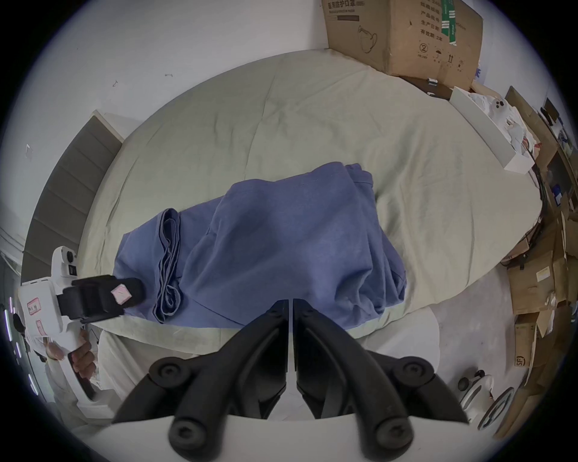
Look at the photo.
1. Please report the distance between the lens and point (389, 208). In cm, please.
Approximately 18.4 cm.
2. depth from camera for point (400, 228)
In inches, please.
About 6.8 in from the camera.
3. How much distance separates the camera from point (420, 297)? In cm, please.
About 14.5 cm.
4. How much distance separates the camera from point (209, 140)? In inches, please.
That's 12.4 in.
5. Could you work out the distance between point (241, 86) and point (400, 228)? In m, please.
I'd say 0.625 m.
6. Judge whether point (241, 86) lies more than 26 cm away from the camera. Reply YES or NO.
YES.
